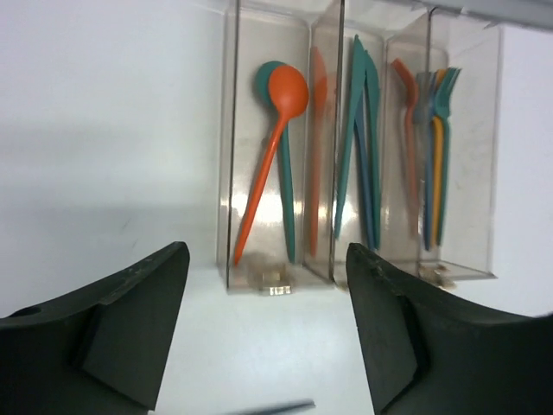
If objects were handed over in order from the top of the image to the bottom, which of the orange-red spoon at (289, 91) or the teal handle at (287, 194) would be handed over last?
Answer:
the teal handle
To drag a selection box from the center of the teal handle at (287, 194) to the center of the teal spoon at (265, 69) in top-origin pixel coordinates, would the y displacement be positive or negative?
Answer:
negative
